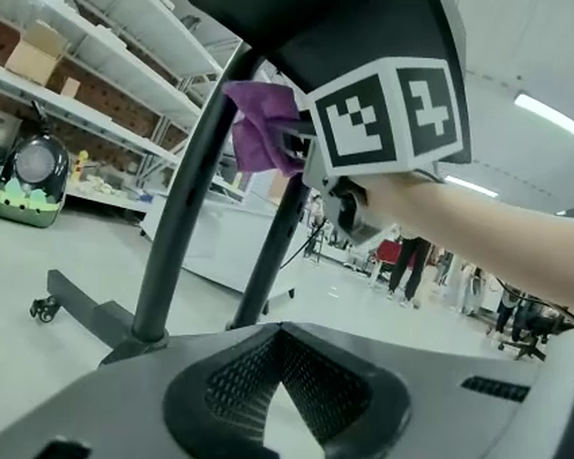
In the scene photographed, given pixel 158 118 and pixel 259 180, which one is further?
pixel 259 180

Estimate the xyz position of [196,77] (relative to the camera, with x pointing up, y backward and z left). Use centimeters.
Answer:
(161.5, -173.3, 94.3)

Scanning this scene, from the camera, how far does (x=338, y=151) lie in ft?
0.443

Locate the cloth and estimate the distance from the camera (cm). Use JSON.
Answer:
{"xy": [261, 128], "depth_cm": 23.7}

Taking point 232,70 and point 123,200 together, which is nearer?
point 232,70

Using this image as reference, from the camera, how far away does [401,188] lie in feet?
0.500

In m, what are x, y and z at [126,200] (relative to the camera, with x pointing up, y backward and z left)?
(0.197, -1.163, 1.101)

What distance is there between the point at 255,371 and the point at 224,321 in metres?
0.661

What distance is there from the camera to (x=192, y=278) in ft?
2.976

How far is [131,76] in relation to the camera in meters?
1.014

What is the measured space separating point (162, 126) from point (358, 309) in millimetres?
2452

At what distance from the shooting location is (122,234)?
104.7 centimetres

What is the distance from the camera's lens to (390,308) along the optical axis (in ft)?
6.155

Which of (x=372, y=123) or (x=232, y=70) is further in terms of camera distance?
(x=232, y=70)

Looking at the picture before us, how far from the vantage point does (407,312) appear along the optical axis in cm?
190.5

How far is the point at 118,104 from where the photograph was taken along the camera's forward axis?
1279mm

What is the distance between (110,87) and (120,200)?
1076 mm

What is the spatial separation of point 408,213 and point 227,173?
8.688 ft
